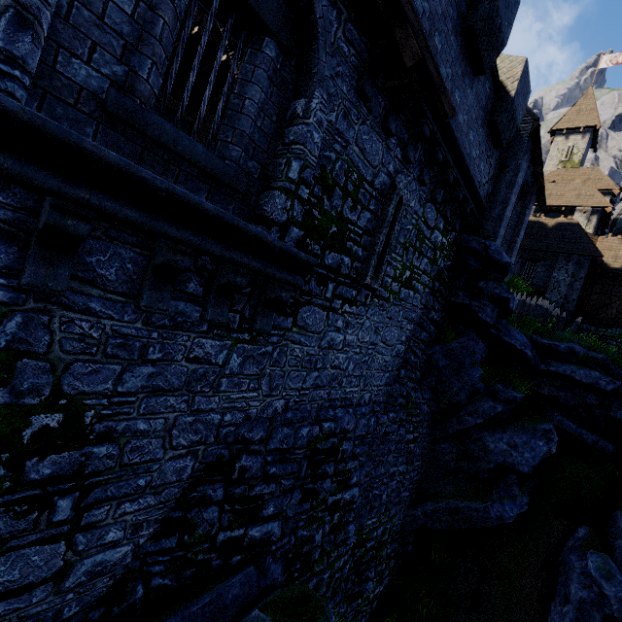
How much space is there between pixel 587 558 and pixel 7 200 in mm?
15233

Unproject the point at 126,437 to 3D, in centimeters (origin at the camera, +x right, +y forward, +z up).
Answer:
(-237, 400, -163)

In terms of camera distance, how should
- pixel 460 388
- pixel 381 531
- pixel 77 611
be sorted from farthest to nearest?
pixel 460 388 → pixel 381 531 → pixel 77 611

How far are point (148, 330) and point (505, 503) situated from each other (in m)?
13.3

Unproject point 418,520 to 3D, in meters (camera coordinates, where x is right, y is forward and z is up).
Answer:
(3.91, 11.32, -7.62)

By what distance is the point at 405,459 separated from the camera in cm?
1067

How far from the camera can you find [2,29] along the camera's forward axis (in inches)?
91.3

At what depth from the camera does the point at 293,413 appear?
6340 mm

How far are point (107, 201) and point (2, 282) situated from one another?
119 cm

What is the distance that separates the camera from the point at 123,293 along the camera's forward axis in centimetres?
355

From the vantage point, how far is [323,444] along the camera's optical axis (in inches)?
271

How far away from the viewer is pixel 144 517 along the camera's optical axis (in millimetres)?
4480

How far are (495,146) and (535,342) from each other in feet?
28.5

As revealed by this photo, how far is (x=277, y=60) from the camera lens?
181 inches

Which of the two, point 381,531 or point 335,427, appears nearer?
point 335,427

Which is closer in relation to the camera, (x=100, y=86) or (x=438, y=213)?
(x=100, y=86)

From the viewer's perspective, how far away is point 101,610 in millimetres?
4285

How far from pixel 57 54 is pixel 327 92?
3.41m

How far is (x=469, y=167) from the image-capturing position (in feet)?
28.7

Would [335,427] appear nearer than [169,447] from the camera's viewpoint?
No

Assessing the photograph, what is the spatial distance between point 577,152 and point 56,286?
1733 inches

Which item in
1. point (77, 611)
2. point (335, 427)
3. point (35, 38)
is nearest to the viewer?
point (35, 38)

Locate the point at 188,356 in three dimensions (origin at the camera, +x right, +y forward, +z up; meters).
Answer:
(-1.72, 4.34, -0.63)
